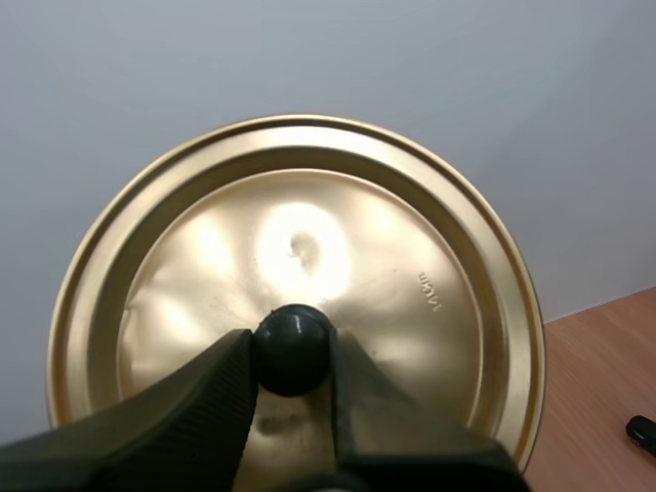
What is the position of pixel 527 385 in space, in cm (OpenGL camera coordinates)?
(6.3, -4.7, -13.1)

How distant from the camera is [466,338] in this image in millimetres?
142

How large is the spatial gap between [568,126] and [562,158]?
0.04 meters

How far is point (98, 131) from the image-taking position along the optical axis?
34.0 cm

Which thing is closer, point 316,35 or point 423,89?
point 316,35

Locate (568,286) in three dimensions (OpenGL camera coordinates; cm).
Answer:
(32.7, -5.8, -55.5)

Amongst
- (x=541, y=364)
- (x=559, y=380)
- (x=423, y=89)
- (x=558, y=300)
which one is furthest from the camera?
(x=558, y=300)

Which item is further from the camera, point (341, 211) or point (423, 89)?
point (423, 89)

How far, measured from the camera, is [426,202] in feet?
0.49

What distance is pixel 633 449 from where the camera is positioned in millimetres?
413

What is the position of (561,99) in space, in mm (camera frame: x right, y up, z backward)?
(238, 154, -417)

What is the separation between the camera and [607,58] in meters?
0.41

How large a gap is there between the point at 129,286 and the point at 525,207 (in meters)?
0.45

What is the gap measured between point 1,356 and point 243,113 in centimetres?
37.5

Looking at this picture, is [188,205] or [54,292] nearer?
[188,205]

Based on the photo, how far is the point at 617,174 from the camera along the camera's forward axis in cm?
47.9

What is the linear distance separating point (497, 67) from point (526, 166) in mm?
120

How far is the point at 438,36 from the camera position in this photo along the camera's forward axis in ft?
1.18

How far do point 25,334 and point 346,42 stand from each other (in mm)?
444

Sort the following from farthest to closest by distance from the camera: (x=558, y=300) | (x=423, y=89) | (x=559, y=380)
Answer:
(x=558, y=300) → (x=559, y=380) → (x=423, y=89)

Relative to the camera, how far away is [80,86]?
32.0 cm

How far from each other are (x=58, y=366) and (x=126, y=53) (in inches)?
10.90

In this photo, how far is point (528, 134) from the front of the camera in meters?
0.43
